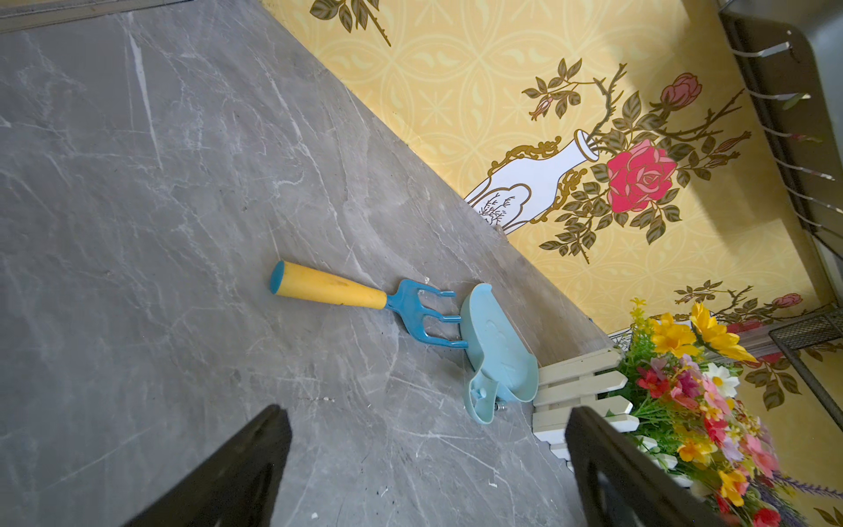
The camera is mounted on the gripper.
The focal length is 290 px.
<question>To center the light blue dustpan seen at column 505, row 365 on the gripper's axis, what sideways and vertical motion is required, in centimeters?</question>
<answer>10.9cm to the right; 21.3cm down</answer>
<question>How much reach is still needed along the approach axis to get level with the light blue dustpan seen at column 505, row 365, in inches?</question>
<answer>9.0in</answer>
